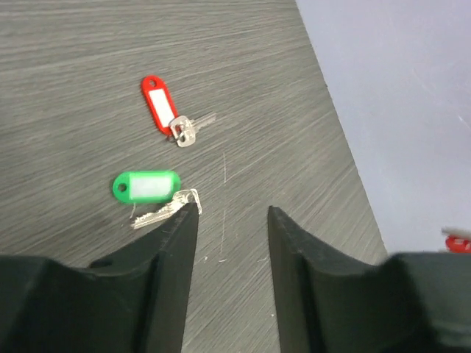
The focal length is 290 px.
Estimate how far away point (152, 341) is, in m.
0.077
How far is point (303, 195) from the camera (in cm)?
32.8
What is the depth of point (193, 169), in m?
0.236
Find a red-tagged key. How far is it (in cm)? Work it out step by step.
Location: (156, 92)
Edge pixels: (149, 75), (169, 124)
Size in pixels = √((169 - 149)² + (124 - 75)²) = 53 px
Physical size ≈ 3.9 cm
Depth = focal length · physical size / size in pixels = 290 · 3.9 / 53 = 21.3 cm
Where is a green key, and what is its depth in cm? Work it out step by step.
Location: (156, 187)
Edge pixels: (112, 187), (180, 186)
Size in pixels = √((180 - 112)² + (187 - 186)²) = 68 px
Physical size ≈ 5.0 cm
Depth = focal length · physical size / size in pixels = 290 · 5.0 / 68 = 21.3 cm
